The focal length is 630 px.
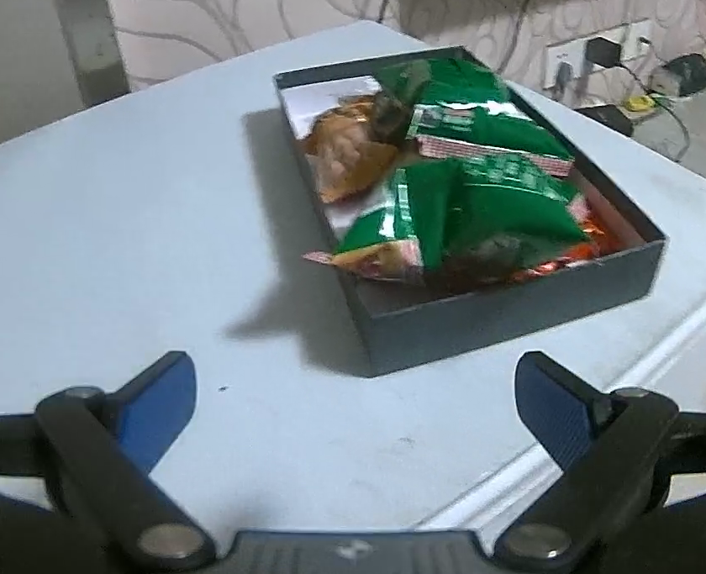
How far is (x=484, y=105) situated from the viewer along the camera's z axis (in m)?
0.366

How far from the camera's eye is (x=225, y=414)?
302 mm

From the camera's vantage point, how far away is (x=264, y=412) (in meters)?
0.303

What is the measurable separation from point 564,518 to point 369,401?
239 mm

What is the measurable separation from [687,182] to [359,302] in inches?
11.25

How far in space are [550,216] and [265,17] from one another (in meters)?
0.617

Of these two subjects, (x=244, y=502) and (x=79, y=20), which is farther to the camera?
(x=79, y=20)

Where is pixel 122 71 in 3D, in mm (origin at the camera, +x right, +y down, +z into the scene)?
(-264, -240, 647)

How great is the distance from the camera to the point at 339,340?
0.335m

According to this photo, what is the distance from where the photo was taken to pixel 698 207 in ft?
1.295

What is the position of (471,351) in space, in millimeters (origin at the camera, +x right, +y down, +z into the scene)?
(62, 34, 321)

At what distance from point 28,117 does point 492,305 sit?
1.900 feet

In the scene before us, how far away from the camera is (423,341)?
1.006ft

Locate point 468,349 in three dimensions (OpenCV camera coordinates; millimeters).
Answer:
(59, 33, 319)

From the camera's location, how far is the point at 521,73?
41.27 inches

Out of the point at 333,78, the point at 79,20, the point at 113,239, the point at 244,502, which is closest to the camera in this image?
the point at 244,502

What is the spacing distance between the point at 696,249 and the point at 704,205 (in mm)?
53

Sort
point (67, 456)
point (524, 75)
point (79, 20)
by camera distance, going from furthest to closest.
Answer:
point (524, 75)
point (79, 20)
point (67, 456)

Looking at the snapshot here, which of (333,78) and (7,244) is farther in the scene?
(333,78)

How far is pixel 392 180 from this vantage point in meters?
0.298

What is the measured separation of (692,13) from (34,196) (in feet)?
4.676

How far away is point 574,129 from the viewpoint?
1.584ft

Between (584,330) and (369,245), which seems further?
(584,330)
